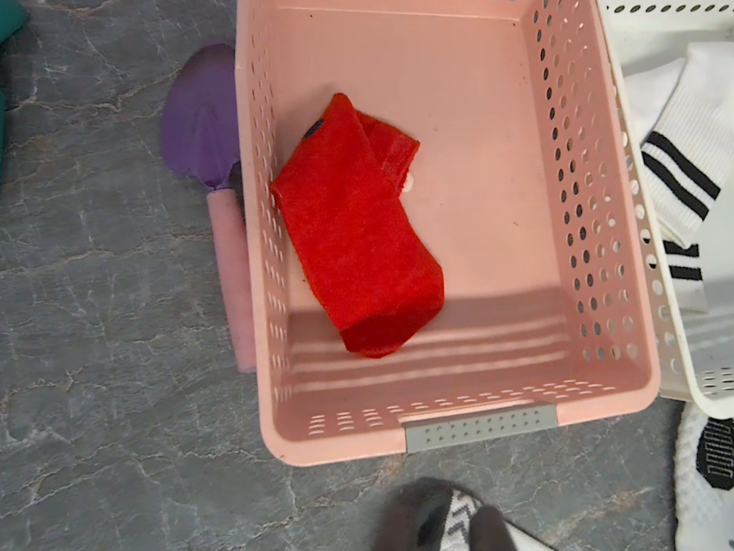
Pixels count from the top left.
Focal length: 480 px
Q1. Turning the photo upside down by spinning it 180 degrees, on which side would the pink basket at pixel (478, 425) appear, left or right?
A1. Left

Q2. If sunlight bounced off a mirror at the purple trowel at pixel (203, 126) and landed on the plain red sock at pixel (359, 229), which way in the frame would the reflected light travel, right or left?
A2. Right

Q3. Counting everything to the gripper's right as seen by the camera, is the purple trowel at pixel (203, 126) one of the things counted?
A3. No

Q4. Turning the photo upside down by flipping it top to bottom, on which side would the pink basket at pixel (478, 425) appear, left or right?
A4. Right

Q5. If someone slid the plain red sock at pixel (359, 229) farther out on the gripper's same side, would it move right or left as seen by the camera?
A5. Left

